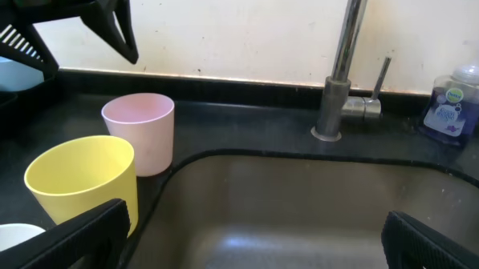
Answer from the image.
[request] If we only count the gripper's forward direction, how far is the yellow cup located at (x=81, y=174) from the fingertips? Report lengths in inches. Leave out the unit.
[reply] 4.8
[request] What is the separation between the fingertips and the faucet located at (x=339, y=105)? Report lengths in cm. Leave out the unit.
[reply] 32.3
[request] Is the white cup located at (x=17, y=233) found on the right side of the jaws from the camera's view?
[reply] no
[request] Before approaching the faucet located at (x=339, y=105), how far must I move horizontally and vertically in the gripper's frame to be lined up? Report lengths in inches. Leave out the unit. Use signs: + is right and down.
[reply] [4.7, 3.1]
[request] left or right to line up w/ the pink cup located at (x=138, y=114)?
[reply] left
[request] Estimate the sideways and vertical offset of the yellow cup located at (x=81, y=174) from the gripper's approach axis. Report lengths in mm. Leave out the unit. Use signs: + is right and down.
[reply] [-165, 78]
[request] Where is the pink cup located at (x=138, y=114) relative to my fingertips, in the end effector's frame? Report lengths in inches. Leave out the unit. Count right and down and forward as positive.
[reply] [-5.7, 2.3, 8.4]
